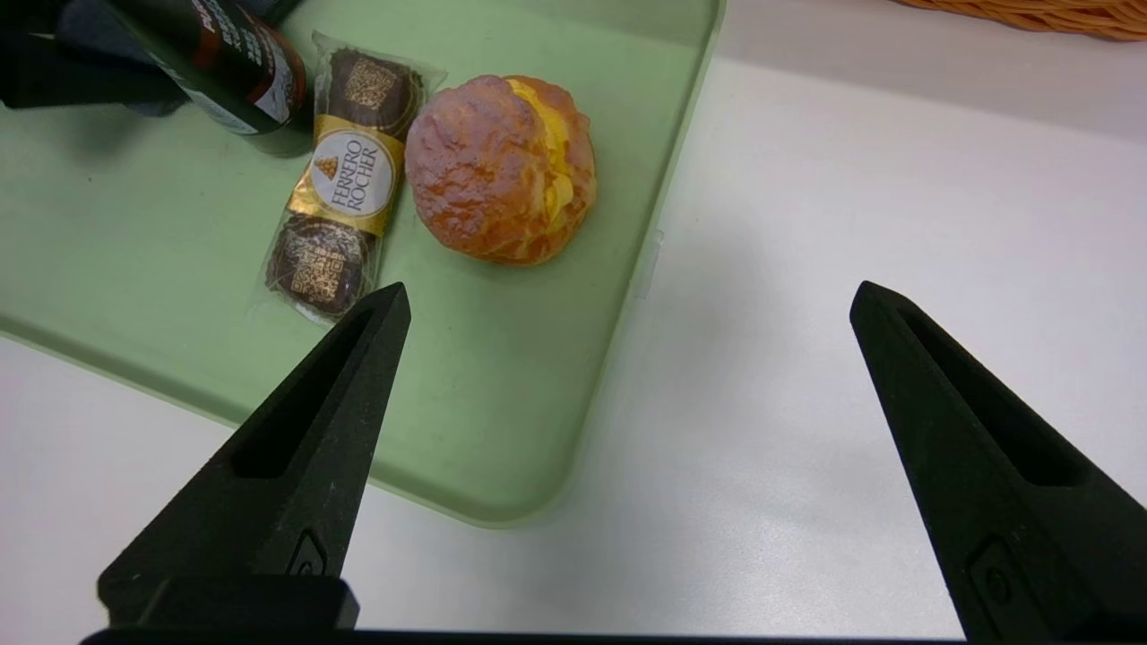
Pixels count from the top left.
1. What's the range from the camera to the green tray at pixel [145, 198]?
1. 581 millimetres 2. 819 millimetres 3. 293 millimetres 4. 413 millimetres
3.
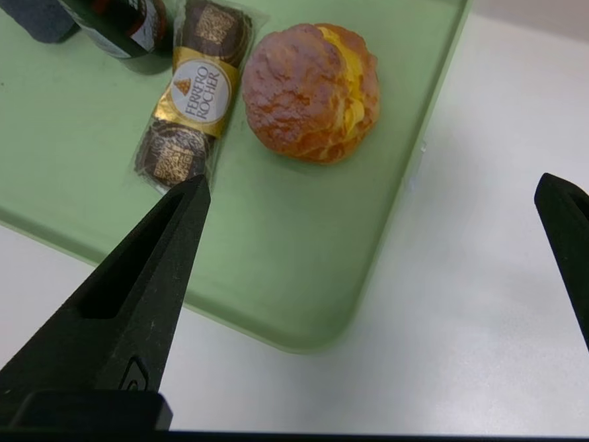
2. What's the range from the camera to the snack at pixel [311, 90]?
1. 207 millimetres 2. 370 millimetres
1.
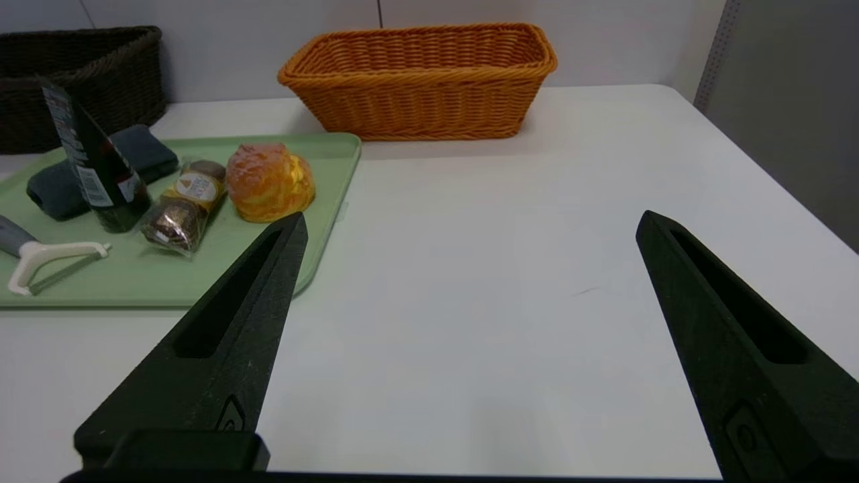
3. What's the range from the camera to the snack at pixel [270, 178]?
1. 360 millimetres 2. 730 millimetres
1.
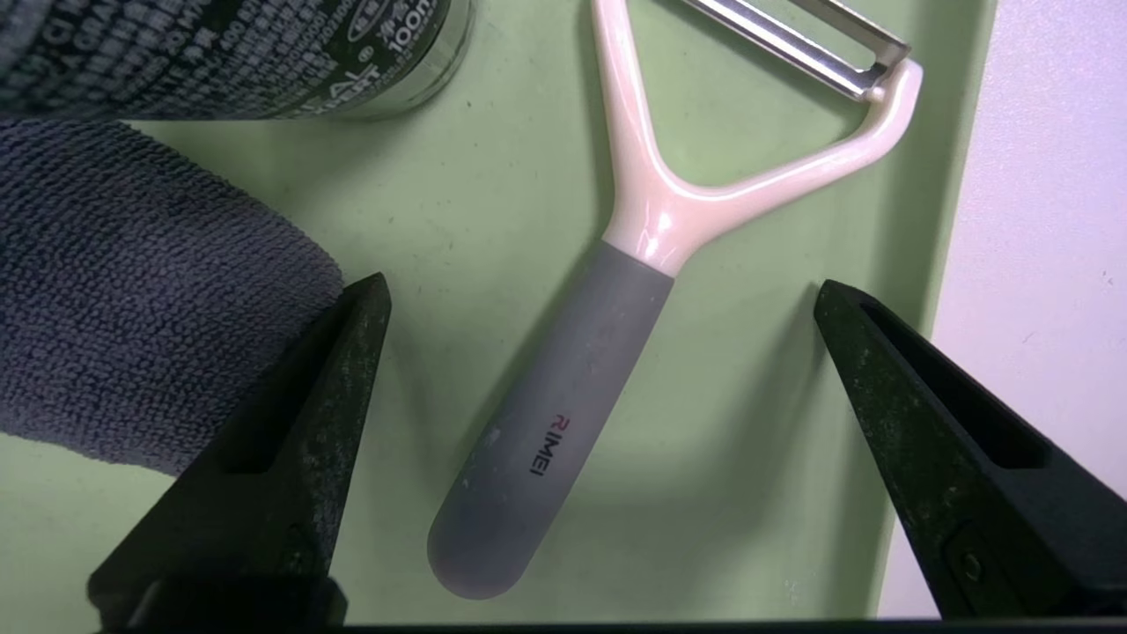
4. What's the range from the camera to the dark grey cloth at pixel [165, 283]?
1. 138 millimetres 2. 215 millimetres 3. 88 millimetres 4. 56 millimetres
3.
